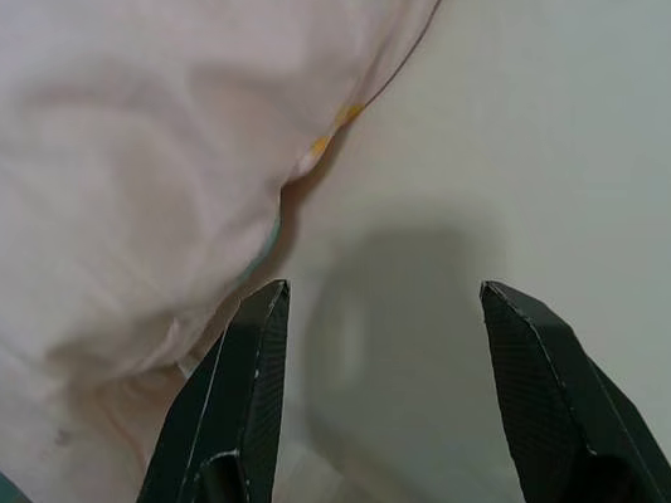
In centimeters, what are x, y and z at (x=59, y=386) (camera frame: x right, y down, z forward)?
(-7.8, 3.8, 14.7)

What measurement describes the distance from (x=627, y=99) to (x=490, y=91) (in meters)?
0.051

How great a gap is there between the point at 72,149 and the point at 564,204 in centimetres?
16.8

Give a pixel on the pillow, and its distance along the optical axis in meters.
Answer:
(107, 149), 0.146 meters

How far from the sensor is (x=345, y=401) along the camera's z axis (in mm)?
209

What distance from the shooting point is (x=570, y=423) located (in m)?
0.073

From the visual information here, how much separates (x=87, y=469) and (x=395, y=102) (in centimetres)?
17.9

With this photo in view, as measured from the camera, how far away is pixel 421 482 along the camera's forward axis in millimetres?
194

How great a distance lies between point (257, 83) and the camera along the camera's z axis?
0.169 meters

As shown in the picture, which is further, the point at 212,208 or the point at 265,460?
the point at 212,208

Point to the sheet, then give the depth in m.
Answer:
(572, 123), 0.194 m

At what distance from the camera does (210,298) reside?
0.183m

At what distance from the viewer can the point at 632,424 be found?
0.237 ft

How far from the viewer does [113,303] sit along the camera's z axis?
0.151 m

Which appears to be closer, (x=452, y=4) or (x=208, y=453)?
(x=208, y=453)

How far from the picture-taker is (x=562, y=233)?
18.9cm

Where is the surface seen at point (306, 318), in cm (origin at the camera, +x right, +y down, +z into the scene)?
(-1.2, 2.8, 21.7)

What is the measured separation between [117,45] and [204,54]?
0.025 metres

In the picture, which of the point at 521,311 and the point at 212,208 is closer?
the point at 521,311
